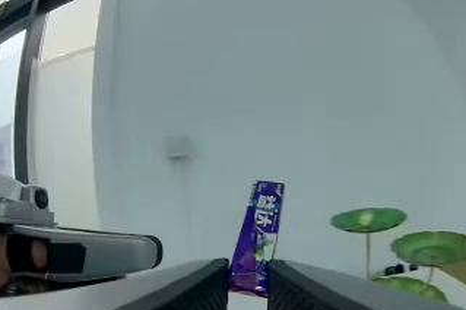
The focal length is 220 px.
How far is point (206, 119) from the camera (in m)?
0.81
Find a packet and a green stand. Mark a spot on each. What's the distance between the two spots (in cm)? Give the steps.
Packet: at (257, 236), depth ≈ 12.0 cm
Green stand: at (409, 250), depth ≈ 43.7 cm
Offset across the image ≈ 42.1 cm
Depth offset = 43.7 − 12.0 = 31.7 cm
Total distance = √(offset across the image² + depth offset²) = √(42.1² + 31.7²) = 52.7 cm
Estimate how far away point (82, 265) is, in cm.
11.6
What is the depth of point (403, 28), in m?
0.79
